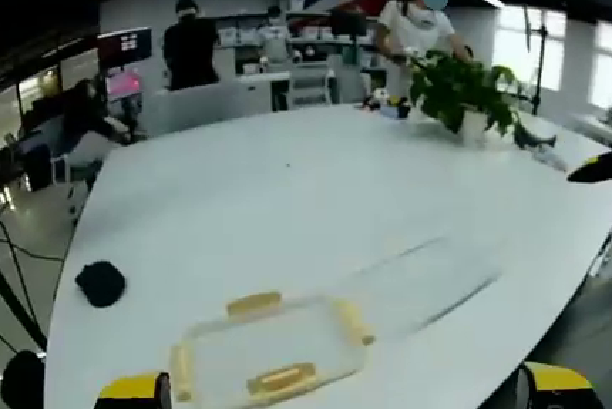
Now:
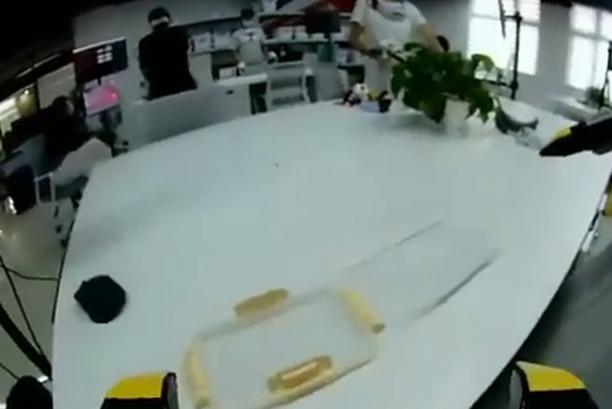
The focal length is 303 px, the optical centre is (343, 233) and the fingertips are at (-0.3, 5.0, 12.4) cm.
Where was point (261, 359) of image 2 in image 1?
[247, 360]
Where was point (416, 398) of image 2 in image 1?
out of view
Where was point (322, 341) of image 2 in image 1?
[310, 347]
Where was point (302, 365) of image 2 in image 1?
[283, 370]
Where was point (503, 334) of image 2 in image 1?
[499, 354]
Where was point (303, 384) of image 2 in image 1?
[284, 388]
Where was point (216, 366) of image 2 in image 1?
[203, 362]
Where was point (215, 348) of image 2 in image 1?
[204, 344]
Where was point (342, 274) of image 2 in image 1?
[340, 282]
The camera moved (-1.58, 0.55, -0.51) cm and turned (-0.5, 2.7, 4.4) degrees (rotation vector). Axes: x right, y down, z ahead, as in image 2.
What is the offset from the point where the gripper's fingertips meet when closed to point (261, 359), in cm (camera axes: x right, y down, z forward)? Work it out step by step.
Same point in image 1: (247, 360)
Lens distortion: too large to triangulate
Depth by eye ≈ 27.1 cm
Right of the camera ≈ -8.1 cm
Down from the camera ≈ 12.4 cm
Offset = (right, down, depth) - fingertips = (-8.1, 12.4, 27.1) - (-0.3, 5.0, 12.4) = (-7.8, 7.4, 14.7) cm
Between the fingers? no
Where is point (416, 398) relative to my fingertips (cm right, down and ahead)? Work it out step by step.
Same point in image 1: out of view, so can't triangulate
Depth by eye ≈ 23.6 cm
Right of the camera ≈ 6.5 cm
Down from the camera ≈ 14.7 cm
Offset = (right, down, depth) - fingertips = (6.5, 14.7, 23.6) - (-0.3, 5.0, 12.4) = (6.8, 9.7, 11.2) cm
Between the fingers? no
